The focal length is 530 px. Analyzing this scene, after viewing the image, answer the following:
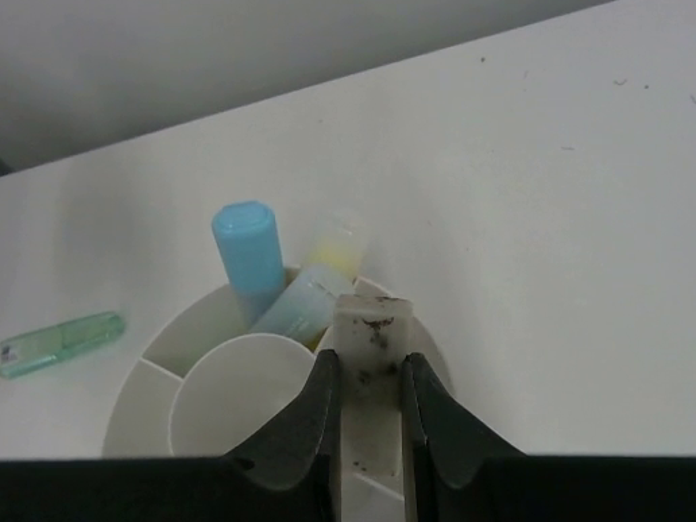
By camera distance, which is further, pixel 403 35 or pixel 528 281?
pixel 403 35

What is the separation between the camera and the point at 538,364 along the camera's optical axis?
0.954 ft

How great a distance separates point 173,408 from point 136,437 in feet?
0.181

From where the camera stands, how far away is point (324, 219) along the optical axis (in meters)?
0.374

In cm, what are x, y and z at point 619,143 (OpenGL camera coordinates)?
(18.7, 8.1, -35.5)

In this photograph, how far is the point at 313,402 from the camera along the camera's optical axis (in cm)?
10.5

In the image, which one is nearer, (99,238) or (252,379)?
(252,379)

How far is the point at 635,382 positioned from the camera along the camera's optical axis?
274 mm

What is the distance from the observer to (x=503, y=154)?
37.0 centimetres

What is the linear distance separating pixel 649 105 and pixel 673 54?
56mm

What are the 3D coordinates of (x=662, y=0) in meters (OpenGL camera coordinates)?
(0.252, 0.208, -0.416)

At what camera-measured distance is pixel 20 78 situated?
20.04 inches

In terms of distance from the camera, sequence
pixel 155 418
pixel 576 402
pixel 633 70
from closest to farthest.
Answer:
pixel 155 418 < pixel 576 402 < pixel 633 70

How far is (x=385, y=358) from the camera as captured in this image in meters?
0.137

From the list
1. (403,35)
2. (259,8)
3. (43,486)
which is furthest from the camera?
(403,35)

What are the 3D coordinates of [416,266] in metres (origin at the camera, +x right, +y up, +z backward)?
(0.044, -0.004, -0.340)

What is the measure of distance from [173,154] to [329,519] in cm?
40.7

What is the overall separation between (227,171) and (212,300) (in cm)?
18.7

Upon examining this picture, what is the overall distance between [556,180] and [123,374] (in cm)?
31.0

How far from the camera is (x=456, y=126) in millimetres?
392

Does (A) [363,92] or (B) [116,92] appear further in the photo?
(B) [116,92]

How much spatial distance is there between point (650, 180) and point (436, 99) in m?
0.165

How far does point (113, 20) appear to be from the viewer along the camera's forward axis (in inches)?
18.84
